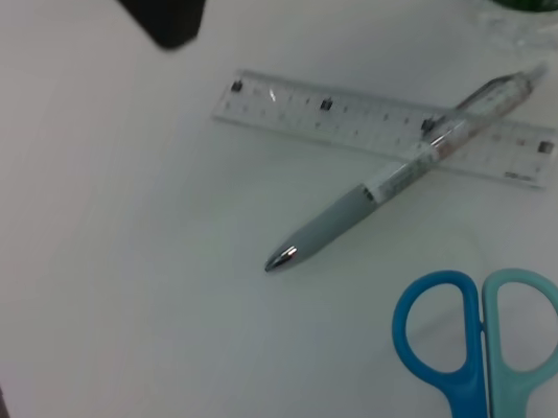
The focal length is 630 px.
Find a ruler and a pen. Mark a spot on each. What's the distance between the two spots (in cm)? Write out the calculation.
Ruler: at (516, 153), depth: about 27.1 cm
Pen: at (446, 134), depth: about 27.3 cm
Difference in the image plane: about 3.1 cm
Depth difference = 27.3 - 27.1 = 0.2 cm
Total distance = sqrt(difference in the image plane^2 + depth difference^2) = sqrt(3.1^2 + 0.2^2) = 3.1 cm
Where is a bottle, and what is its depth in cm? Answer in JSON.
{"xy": [518, 20], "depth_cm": 26.6}
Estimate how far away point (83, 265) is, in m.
0.297
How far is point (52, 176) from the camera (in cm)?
31.7
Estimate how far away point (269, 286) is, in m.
0.276
